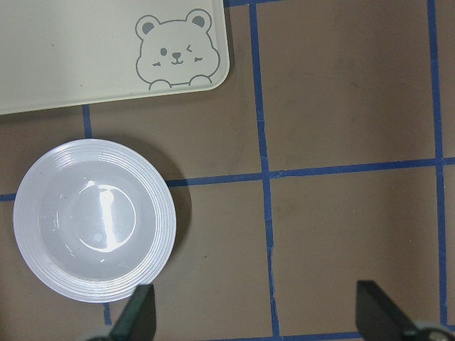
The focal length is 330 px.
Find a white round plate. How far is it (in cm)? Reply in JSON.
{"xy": [95, 211], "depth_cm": 47.6}
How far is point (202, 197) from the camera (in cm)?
47.3
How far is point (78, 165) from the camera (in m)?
0.452
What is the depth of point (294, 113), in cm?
45.8
